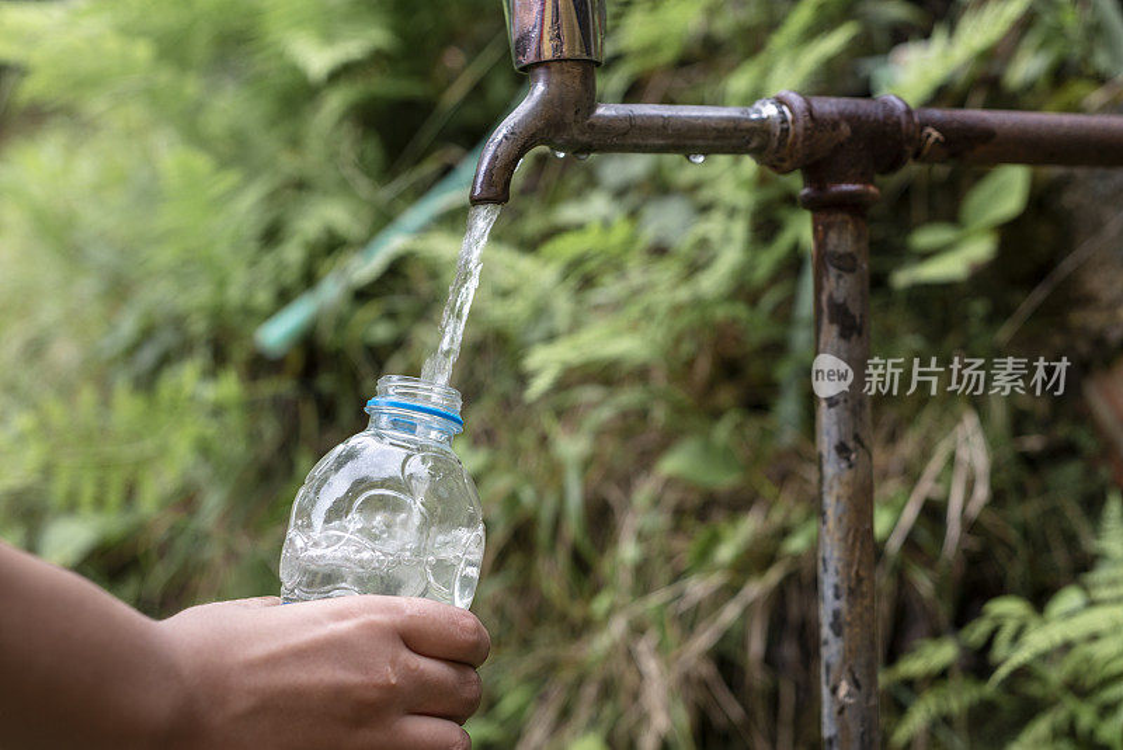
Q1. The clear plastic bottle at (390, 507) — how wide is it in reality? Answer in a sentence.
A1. I'd estimate 6.3 centimetres.

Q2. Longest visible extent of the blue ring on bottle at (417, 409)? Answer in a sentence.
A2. I'd put the blue ring on bottle at (417, 409) at 3.0 centimetres.

